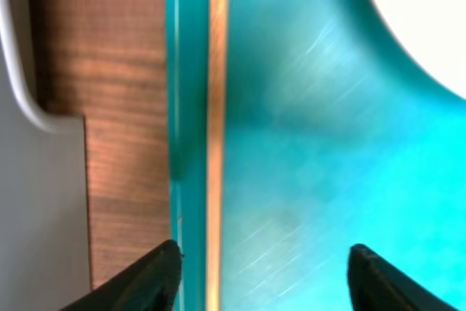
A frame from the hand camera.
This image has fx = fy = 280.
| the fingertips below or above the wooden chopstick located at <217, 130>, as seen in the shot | below |
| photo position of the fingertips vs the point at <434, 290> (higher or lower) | higher |
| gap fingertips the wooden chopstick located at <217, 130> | 6 cm |
